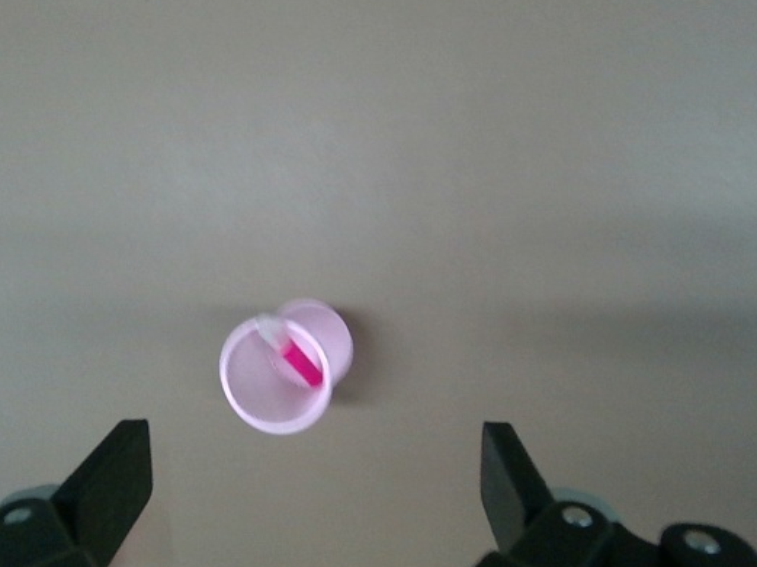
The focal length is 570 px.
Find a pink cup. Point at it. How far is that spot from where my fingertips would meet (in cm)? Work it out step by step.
Where the fingertips would meet: pixel (316, 456), depth ≈ 16.4 cm
Pink cup: pixel (265, 388), depth ≈ 49.5 cm
Ahead = object depth − fingertip depth = 49.5 − 16.4 = 33.1 cm
Right of the fingertips ≈ -6.6 cm
Down from the fingertips ≈ 6.6 cm
Straight-line distance = √(ahead² + right² + down²) = √(33.1² + (-6.6)² + 6.6²) = 34.4 cm
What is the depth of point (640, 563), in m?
0.10
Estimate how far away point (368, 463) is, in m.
0.53
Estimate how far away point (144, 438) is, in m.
0.15
